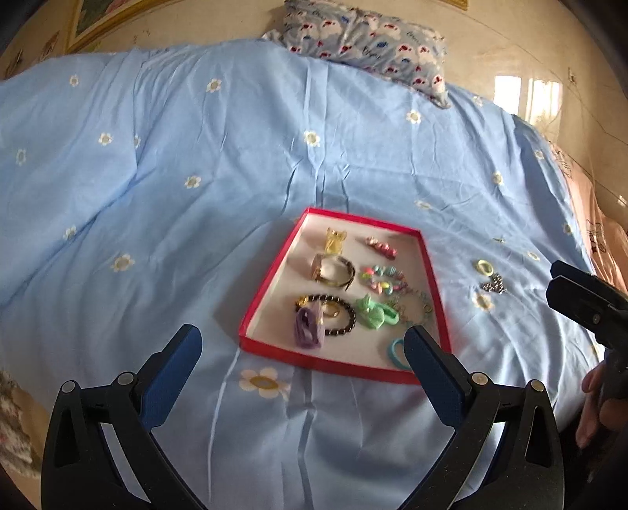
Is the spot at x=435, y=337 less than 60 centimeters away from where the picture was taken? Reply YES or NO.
YES.
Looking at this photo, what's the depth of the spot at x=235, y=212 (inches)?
18.8 inches.
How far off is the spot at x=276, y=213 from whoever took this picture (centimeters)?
48.7 centimeters.
